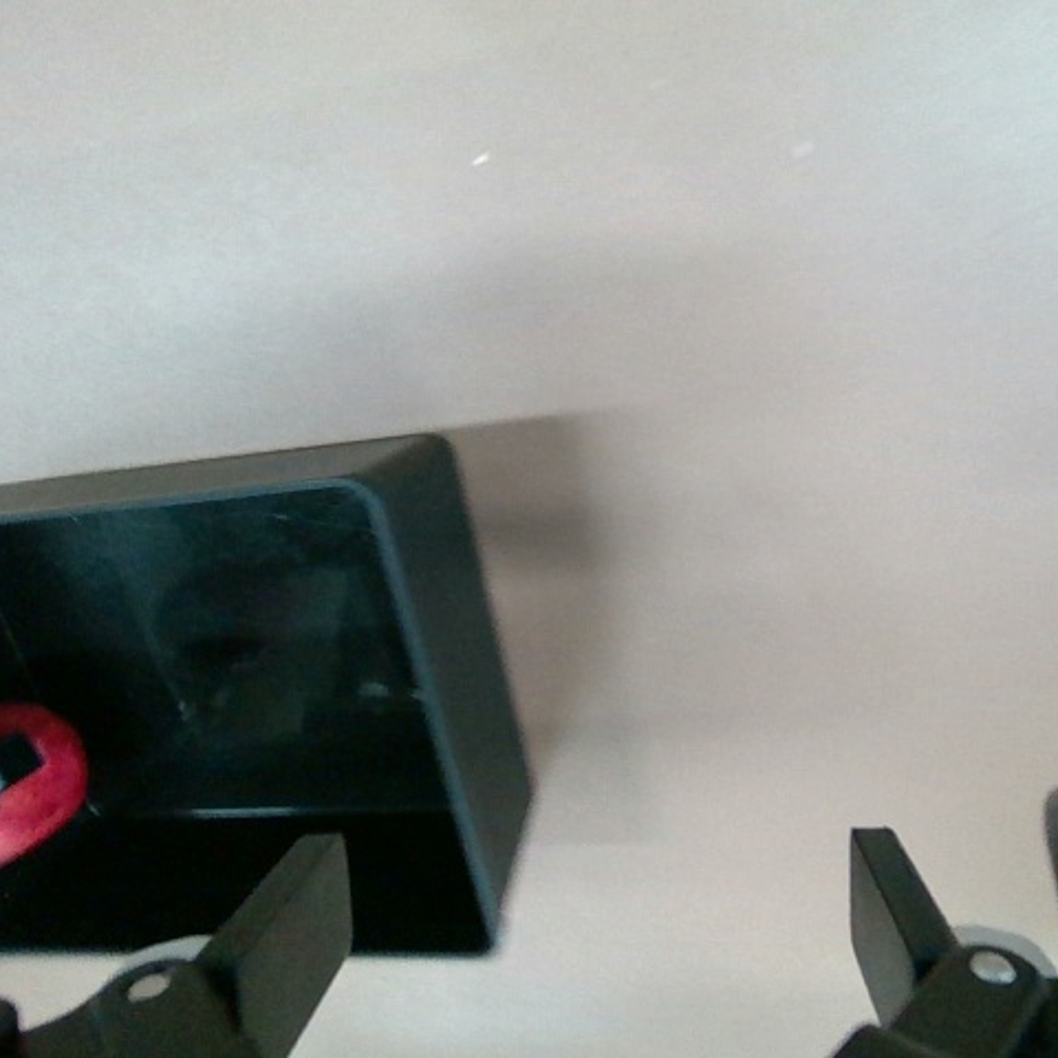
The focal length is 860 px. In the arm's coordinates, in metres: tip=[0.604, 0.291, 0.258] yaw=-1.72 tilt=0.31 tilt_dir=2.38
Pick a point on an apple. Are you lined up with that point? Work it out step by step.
Apple: at (14, 796)
Where the gripper would land: (725, 463)
Error right in the image ≈ -0.345 m
Error up in the image ≈ -0.156 m
Image right, in the arm's axes = (cos(yaw), sin(yaw)) = (cos(-1.72), sin(-1.72)) = (-0.149, -0.989)
Image up, in the arm's axes = (-sin(yaw), cos(yaw)) = (0.989, -0.149)
Move = error right × image right + error up × image up = -0.345 × (-0.149, -0.989) + (-0.156) × (0.989, -0.149) = (-0.103, 0.364) m
Goal = tip + move = (0.604, 0.291) + (-0.103, 0.364) = (0.501, 0.655) m
Length of the move = √((-0.103)² + 0.364²) = 0.378 m
Lined up (within 0.02 m)? 0.378 ≥ 0.02, so no
